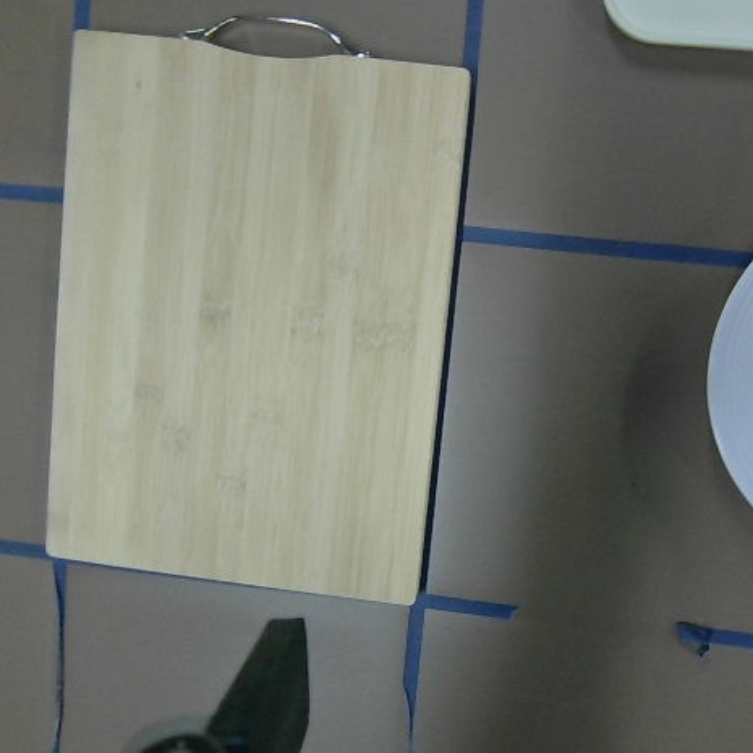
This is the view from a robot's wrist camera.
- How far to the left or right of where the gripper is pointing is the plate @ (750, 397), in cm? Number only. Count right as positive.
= +14.7
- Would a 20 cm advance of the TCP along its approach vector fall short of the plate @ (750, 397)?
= yes
